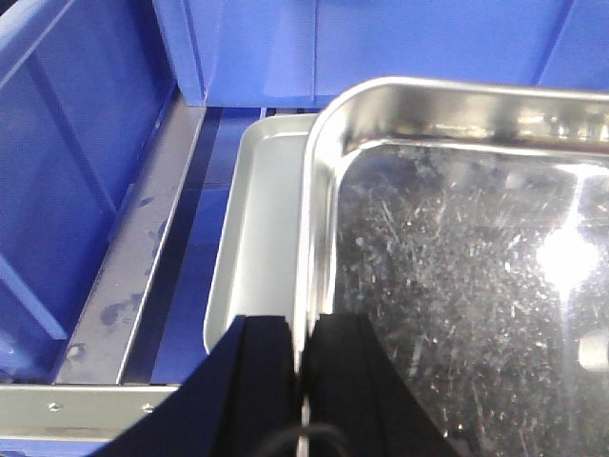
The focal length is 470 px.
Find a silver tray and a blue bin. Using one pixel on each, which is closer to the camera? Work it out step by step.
Silver tray: pixel (455, 216), depth ≈ 22.9 cm
Blue bin: pixel (88, 80), depth ≈ 31.8 cm
Compare the depths: 22.9 < 31.8
Closer: silver tray
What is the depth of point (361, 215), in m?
0.226
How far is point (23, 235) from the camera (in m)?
0.251
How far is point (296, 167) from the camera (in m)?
0.400
